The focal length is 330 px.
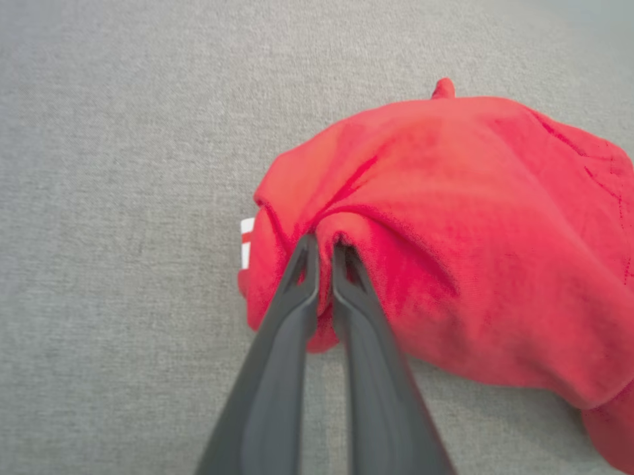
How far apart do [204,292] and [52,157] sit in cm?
10.7

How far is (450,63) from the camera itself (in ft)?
0.773

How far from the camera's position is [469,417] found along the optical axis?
16.0 cm

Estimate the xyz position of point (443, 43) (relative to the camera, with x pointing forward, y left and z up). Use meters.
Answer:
(0.246, -0.100, 0.153)

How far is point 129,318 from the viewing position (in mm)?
142

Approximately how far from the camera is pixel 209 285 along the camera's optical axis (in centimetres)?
15.1

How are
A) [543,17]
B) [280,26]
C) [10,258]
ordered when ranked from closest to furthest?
[10,258], [280,26], [543,17]

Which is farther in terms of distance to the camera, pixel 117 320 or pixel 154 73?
pixel 154 73

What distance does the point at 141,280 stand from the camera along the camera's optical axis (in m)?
0.147

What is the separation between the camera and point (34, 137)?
0.161m

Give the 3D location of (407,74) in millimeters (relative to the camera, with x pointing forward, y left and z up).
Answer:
(220, -63, 114)

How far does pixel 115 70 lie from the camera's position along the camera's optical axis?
18.5 centimetres

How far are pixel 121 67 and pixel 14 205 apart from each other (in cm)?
9.9

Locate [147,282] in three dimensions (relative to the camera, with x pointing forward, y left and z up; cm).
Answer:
(14.7, 7.8, -2.1)

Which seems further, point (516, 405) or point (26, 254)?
point (516, 405)

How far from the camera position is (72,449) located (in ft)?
0.426

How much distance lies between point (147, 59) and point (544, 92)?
28.5cm

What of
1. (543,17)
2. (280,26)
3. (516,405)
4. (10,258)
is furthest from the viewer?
(543,17)

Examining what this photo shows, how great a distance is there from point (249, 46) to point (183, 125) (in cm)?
7.9

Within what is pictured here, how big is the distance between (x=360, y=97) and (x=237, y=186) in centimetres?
10.1

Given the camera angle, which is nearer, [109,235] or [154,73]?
[109,235]

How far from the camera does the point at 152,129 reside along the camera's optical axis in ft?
0.565

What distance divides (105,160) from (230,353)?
0.117 meters
